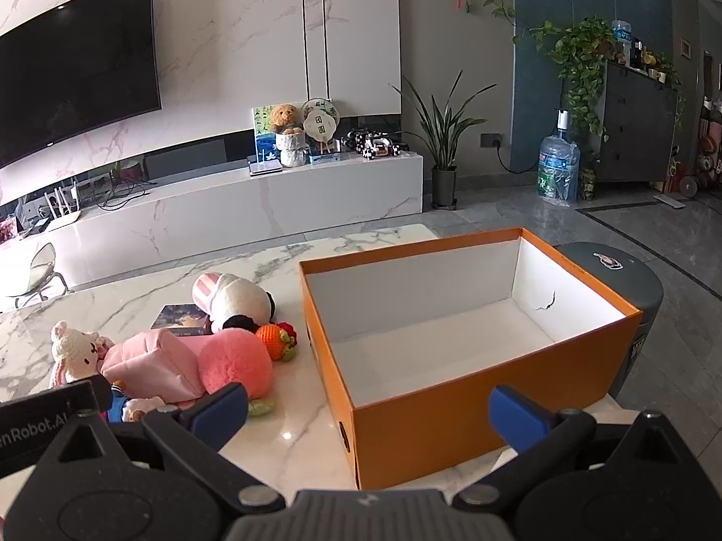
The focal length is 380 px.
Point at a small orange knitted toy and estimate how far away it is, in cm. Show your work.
Position in the image: (277, 338)
Endpoints: (269, 323), (291, 358)
Size in pixels = √((291 − 269)² + (358 − 323)²) = 41 px
True size ≈ 4.8 cm
Distance = focal length × true size ÷ size in pixels = 380 × 4.8 ÷ 41 = 44.5 cm
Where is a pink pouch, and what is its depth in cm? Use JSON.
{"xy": [154, 363], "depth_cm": 32.0}
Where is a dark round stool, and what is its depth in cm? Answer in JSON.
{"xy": [623, 273], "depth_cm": 58.8}
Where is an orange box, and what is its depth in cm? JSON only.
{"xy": [414, 329], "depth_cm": 47.5}
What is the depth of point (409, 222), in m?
1.825
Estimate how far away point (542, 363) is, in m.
0.274
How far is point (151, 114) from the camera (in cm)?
141.9
